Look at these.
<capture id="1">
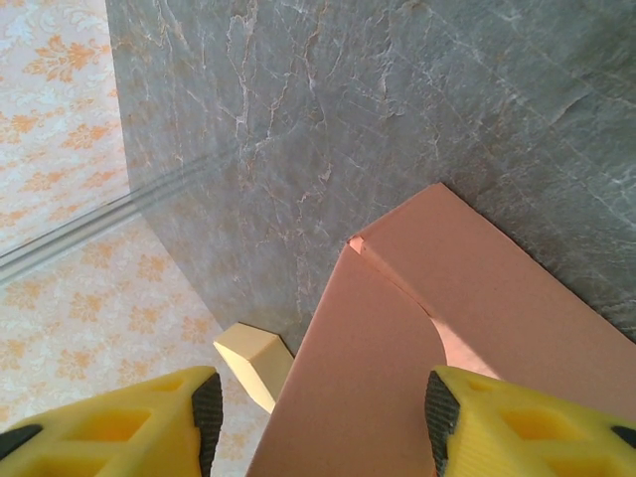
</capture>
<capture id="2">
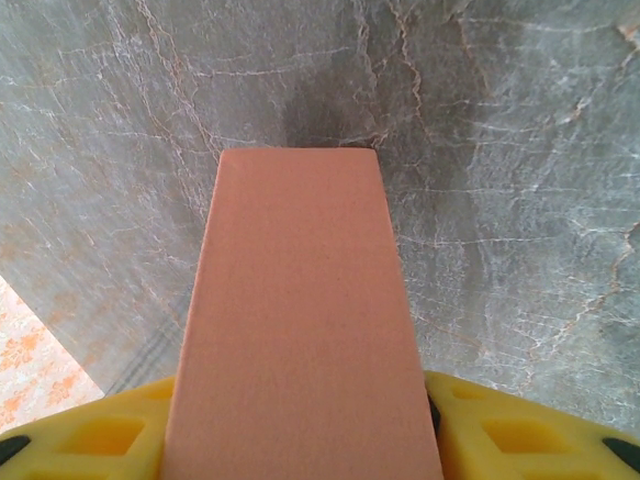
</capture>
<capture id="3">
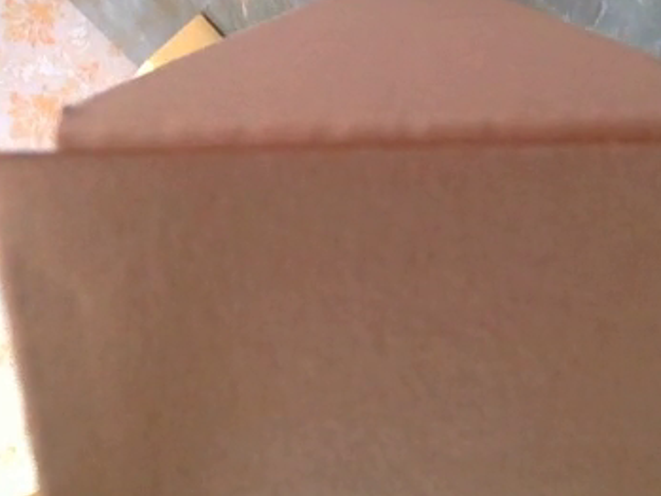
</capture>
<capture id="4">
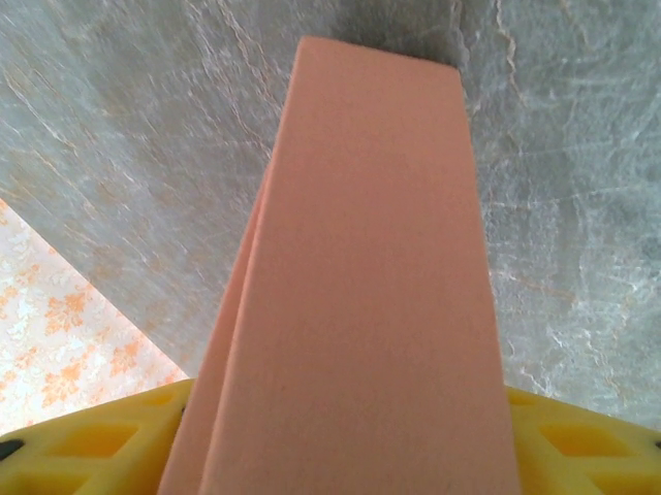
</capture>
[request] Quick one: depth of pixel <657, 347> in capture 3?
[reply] 0.051 m
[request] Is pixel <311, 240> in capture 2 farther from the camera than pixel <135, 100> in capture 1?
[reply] No
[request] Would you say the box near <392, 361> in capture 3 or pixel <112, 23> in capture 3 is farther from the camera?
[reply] Pixel <112, 23> in capture 3
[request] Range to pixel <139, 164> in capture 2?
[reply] 0.169 m
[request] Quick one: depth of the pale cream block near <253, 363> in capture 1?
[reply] 0.387 m
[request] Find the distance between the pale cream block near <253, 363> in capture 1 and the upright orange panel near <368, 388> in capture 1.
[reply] 0.314 m
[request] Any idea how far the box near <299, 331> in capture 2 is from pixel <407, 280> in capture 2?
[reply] 0.079 m
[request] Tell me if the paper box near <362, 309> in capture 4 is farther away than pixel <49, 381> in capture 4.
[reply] No
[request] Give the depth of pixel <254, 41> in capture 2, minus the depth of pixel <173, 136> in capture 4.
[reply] -0.066 m
